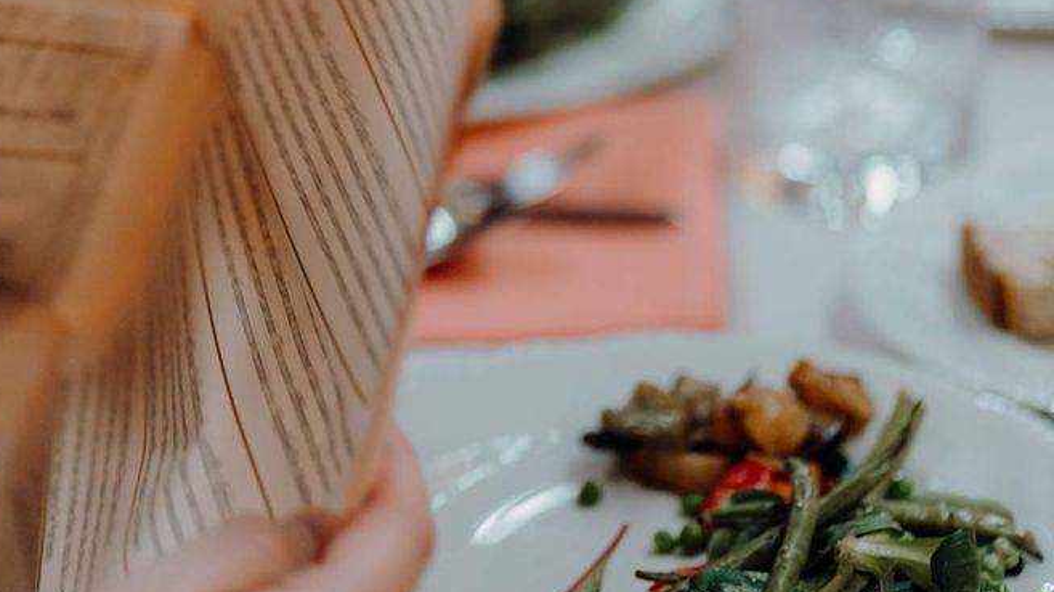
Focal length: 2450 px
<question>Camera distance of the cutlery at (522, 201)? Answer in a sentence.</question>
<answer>The cutlery at (522, 201) is at a depth of 803 millimeters.</answer>
